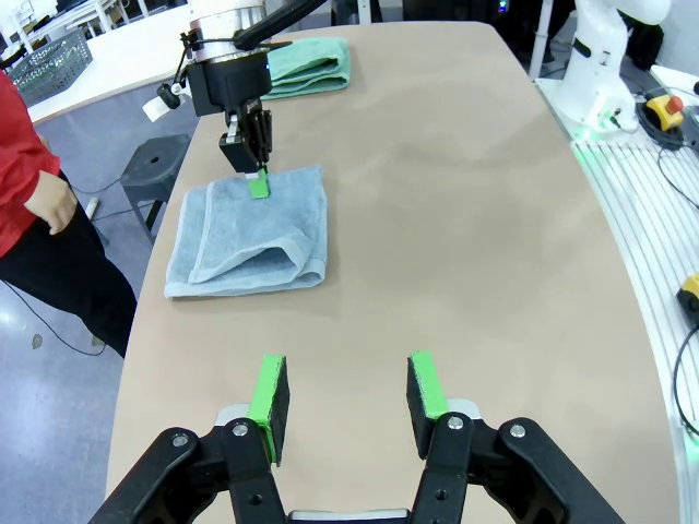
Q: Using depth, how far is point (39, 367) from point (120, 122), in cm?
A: 176.1 centimeters.
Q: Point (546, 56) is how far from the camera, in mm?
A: 2139 millimeters.
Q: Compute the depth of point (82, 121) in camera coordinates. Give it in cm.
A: 245.0 centimeters.
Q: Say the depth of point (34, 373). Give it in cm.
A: 136.4 centimeters.
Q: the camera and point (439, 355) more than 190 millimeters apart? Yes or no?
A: Yes.
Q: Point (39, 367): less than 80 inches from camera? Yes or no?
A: Yes.
